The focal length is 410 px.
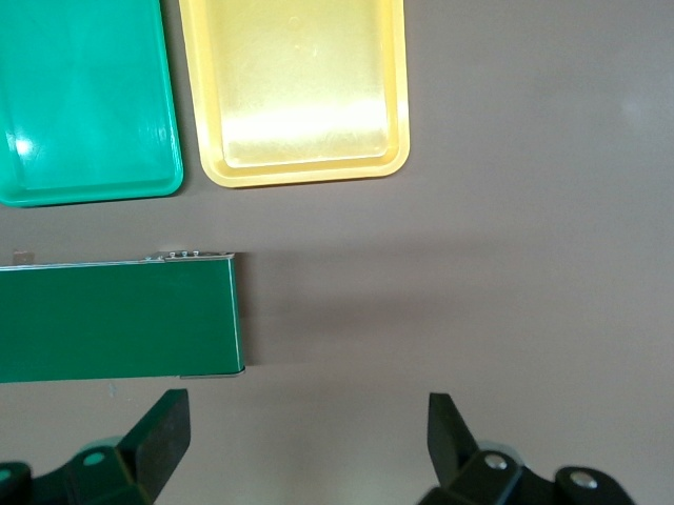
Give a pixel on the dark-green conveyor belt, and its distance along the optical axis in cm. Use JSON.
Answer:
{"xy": [117, 321], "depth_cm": 50.7}

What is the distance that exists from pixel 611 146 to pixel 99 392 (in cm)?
79.8

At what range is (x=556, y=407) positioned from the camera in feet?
1.980

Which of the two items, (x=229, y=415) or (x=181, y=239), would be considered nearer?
(x=181, y=239)

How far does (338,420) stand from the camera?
23.85 inches

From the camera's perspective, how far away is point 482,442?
0.614 m

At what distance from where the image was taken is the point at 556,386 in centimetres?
59.8

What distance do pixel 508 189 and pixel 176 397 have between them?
512 mm

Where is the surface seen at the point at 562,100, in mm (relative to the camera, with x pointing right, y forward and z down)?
(290, 525, -200)

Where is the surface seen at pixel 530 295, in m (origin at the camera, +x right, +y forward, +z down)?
(0.269, 0.572, 0.058)

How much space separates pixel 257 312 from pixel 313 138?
0.252 meters

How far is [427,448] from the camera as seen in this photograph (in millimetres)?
615

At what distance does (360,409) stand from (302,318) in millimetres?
165

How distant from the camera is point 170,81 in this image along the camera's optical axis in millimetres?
511

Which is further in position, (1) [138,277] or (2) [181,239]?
(2) [181,239]

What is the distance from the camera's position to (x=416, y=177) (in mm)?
542

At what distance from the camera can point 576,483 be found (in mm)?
94

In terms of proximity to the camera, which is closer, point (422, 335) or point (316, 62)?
point (316, 62)
